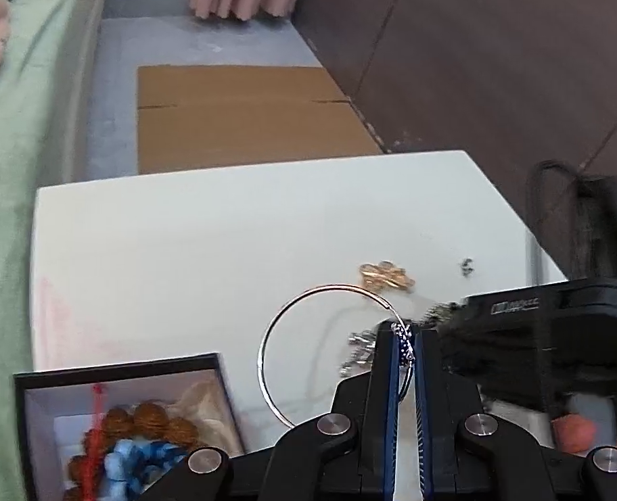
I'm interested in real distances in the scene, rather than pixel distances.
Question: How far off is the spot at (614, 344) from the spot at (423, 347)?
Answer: Roughly 77 millimetres.

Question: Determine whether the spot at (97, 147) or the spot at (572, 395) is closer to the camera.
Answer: Closer: the spot at (572, 395)

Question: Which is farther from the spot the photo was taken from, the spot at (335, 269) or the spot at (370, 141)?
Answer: That's the spot at (370, 141).

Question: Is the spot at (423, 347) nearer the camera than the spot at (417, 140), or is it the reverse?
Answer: The spot at (423, 347), I think.

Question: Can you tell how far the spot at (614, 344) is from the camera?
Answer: Maybe 119 millimetres.

